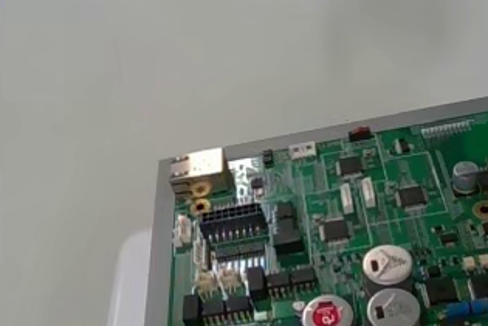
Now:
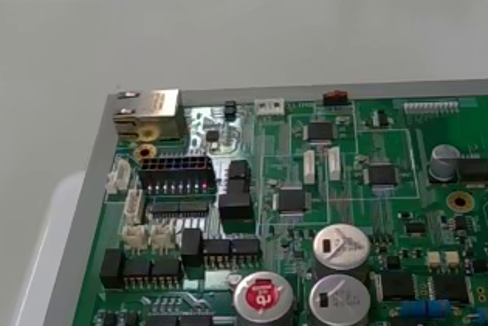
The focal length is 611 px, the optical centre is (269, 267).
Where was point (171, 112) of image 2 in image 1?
[218, 168]
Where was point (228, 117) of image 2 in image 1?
[267, 164]
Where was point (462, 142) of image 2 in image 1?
[478, 156]
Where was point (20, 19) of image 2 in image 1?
[52, 96]
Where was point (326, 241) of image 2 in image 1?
[373, 261]
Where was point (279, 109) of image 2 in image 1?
[311, 151]
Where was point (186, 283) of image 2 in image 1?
[256, 315]
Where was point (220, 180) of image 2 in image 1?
[271, 222]
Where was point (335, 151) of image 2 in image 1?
[367, 181]
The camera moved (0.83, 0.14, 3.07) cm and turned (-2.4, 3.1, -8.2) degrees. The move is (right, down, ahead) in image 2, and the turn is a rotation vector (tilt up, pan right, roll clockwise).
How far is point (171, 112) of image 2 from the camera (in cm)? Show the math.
Same point in image 1: (218, 168)
Lens distortion: small
Corrected for the turn = (218, 168) rotated by (2.4, -3.1, 8.2) degrees = (201, 132)
Parallax in x = 201 − 171 = 30 px
Pixels from centre = 201 − 269 = -68 px
Depth = (focal length × move right − pixels from centre × move ahead) ÷ parallax = (611 × 0.83 − (-68) × 3.07) ÷ 30 = (507.13 − (-208.76)) ÷ 30 = 715.89 ÷ 30 = 23.9 cm
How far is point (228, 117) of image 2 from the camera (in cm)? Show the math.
Same point in image 1: (267, 164)
Lens distortion: small
Corrected for the turn = (267, 164) rotated by (2.4, -3.1, 8.2) degrees = (251, 136)
Parallax in x = 251 − 228 = 23 px
Pixels from centre = 251 − 269 = -18 px
Depth = (focal length × move right − pixels from centre × move ahead) ÷ parallax = (611 × 0.83 − (-18) × 3.07) ÷ 23 = (507.13 − (-55.26)) ÷ 23 = 562.39 ÷ 23 = 24.5 cm
